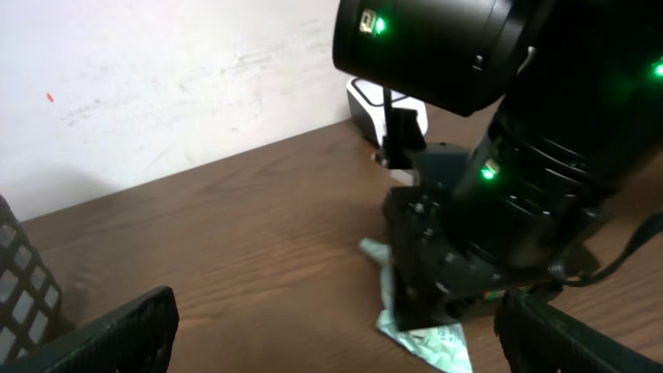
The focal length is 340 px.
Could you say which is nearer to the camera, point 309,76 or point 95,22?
point 95,22

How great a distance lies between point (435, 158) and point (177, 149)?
0.464 meters

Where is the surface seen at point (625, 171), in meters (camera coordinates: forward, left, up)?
(0.115, -0.101, 0.005)

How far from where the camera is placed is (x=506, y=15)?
10.3 cm

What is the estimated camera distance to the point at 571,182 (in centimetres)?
12.1

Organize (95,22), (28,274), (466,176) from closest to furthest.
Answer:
(466,176)
(28,274)
(95,22)

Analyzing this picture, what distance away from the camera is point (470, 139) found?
1.590 feet

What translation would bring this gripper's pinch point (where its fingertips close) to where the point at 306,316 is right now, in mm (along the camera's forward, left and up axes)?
(190, 22, -76)

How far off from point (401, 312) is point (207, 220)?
294mm

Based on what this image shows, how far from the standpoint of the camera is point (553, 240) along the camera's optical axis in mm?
141

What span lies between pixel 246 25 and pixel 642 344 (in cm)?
56.0

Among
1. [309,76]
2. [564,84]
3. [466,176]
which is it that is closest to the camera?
[564,84]

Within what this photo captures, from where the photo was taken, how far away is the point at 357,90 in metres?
0.512

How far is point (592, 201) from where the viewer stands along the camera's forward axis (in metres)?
0.128

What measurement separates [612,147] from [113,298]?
1.344 ft

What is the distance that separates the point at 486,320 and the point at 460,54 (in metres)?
0.221

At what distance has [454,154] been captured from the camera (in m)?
0.217

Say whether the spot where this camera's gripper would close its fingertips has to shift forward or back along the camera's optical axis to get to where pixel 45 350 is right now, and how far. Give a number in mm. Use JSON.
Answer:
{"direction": "back", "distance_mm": 33}

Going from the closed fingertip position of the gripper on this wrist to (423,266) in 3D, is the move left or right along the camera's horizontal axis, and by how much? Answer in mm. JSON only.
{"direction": "right", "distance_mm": 42}

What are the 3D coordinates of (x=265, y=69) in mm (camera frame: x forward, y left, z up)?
(540, 109, 188)

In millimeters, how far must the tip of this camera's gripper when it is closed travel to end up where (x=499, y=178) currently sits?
89

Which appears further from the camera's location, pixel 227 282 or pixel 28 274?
pixel 227 282

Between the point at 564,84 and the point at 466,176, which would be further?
the point at 466,176

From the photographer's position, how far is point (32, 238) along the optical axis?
0.464 meters

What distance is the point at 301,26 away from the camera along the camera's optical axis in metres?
0.529

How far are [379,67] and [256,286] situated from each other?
263 millimetres

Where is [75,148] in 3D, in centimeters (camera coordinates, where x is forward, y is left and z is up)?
(49.8, 38.7, 5.8)
